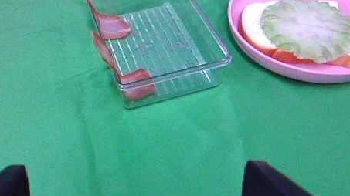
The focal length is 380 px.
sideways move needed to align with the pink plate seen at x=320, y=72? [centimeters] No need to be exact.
22 centimeters right
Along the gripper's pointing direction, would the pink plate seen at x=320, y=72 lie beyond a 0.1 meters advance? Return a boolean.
true
